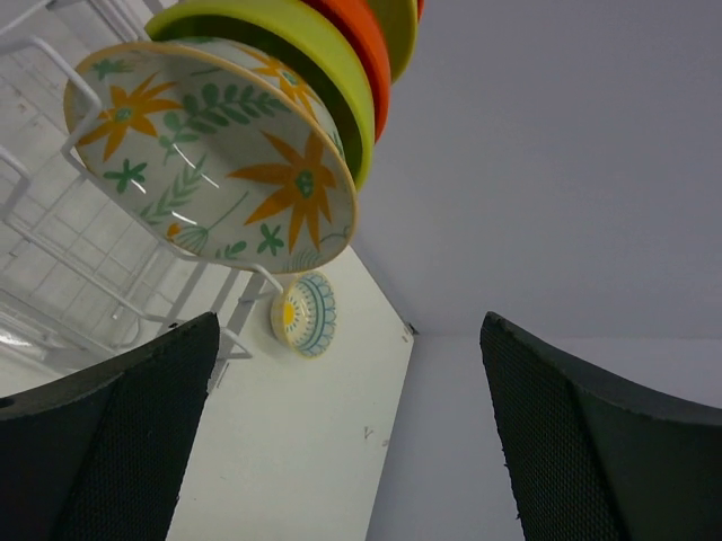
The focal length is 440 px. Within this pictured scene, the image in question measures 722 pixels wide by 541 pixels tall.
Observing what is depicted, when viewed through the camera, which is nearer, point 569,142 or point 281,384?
point 569,142

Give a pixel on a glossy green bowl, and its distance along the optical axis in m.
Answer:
(339,79), 0.174 m

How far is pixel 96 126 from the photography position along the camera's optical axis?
7.22 inches

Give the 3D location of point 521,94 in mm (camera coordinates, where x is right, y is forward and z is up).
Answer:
(180, 511, 211)

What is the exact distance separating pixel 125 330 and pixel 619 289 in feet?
2.421

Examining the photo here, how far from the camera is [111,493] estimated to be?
0.091 meters

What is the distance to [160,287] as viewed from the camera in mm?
467

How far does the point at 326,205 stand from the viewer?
0.207 m

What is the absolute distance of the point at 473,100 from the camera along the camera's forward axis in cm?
53.6

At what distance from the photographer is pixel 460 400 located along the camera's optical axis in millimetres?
940

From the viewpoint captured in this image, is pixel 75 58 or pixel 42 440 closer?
pixel 42 440

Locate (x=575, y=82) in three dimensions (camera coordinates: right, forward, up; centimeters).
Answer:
(23.1, 48.4, 21.2)

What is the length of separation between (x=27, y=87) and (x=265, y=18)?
0.331 m

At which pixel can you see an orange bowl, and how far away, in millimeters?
[363, 40], 197 millimeters

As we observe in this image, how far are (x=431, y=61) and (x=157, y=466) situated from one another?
514 millimetres

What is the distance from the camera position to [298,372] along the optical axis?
657mm

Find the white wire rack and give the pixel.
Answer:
(45, 214)

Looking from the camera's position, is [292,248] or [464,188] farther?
[464,188]

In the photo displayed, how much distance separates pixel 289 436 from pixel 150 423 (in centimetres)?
56.4

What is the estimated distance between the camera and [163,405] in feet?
0.376
